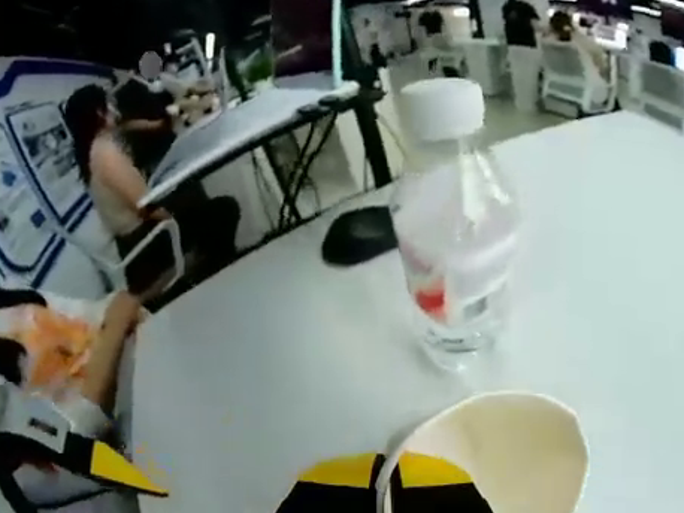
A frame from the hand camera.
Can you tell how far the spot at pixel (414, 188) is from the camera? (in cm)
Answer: 13.2 centimeters
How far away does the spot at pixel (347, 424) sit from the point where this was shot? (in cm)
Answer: 19.1 centimeters
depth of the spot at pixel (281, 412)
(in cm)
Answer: 21.1 centimeters
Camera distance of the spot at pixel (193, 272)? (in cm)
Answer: 121.2 centimeters
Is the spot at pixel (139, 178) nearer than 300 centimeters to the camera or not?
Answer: yes
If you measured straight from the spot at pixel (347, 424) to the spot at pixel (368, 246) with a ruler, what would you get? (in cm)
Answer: 16.9 centimeters
